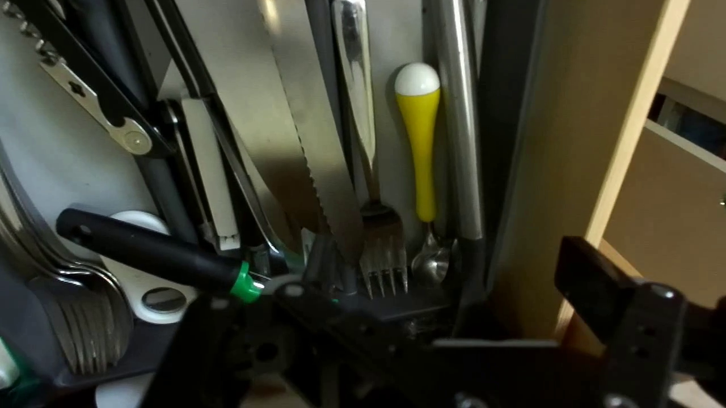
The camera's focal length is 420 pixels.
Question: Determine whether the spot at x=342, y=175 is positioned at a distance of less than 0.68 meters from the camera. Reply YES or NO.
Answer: YES.

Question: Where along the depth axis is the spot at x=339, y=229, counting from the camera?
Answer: 0.297 meters or so.

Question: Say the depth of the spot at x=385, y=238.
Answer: It's 0.312 meters away.

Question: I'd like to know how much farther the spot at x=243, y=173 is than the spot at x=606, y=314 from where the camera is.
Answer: 0.129 meters behind.

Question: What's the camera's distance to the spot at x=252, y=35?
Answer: Somewhere near 0.212 meters.

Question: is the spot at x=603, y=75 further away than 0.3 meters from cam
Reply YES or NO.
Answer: NO.

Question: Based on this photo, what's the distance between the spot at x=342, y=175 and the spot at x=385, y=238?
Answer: Roughly 0.065 meters in a straight line.

